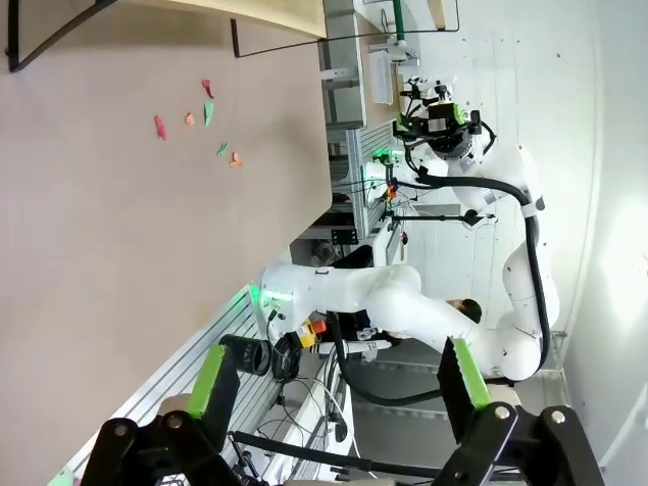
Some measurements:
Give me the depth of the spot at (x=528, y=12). Close to 287.3 cm.
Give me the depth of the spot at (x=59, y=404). Close to 28.5 cm.
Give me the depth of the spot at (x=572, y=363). Close to 335.0 cm.
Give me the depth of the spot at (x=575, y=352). Close to 334.0 cm.
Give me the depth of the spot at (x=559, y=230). Close to 339.9 cm.
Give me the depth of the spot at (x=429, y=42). Close to 339.1 cm.
